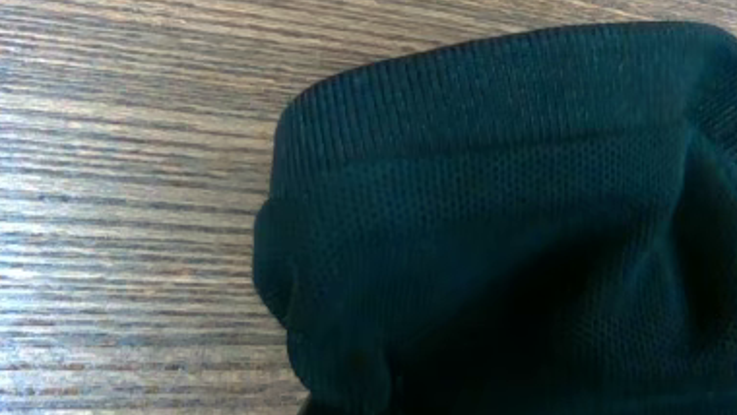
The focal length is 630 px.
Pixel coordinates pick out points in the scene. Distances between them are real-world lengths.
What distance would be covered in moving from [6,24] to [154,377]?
0.199ft

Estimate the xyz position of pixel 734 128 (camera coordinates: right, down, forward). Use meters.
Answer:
(0.073, -0.016, 0.124)

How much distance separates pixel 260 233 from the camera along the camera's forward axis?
103 millimetres

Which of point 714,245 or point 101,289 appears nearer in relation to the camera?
point 101,289

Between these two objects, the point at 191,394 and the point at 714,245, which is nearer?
the point at 191,394

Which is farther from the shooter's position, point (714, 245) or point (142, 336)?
point (714, 245)

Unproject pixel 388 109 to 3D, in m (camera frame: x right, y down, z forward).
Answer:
(0.003, -0.016, 0.103)

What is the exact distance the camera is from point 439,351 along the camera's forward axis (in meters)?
0.11

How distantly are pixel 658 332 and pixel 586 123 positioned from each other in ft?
0.14

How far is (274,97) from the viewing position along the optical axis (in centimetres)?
10.9

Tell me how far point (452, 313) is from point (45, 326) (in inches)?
2.52

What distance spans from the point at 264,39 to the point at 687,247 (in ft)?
0.29

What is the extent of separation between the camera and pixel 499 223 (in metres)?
0.11

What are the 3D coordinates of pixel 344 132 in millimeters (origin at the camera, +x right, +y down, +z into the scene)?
(-4, -12, 102)

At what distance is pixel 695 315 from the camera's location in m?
0.12

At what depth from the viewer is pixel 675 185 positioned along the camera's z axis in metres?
0.12

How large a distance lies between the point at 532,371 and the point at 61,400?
76 mm

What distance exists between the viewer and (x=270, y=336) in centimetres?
10.2

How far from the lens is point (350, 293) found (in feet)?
0.33

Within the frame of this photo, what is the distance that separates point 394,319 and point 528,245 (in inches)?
1.04

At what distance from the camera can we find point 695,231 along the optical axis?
11.9cm
